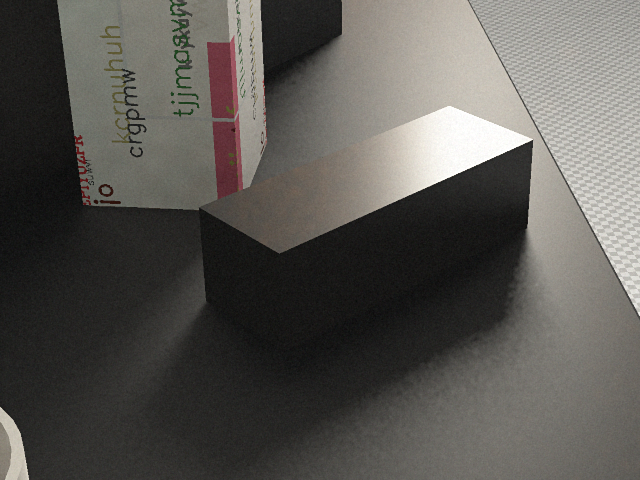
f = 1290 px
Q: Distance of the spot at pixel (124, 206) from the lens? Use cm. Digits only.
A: 59.6
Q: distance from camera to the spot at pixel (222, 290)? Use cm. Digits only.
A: 51.2
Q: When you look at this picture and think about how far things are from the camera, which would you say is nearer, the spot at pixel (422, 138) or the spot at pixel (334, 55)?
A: spot at pixel (422, 138)
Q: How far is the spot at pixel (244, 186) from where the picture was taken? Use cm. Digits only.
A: 59.7
